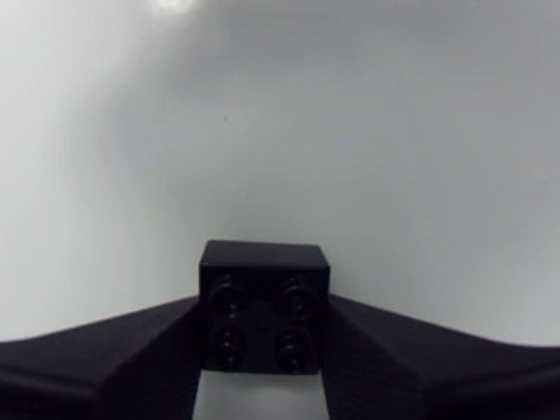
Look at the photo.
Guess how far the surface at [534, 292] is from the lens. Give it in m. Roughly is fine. 0.12 m
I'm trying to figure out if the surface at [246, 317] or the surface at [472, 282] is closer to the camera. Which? The surface at [246, 317]
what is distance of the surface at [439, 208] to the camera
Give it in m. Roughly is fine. 0.12 m
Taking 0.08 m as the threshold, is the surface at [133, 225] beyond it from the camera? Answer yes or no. Yes
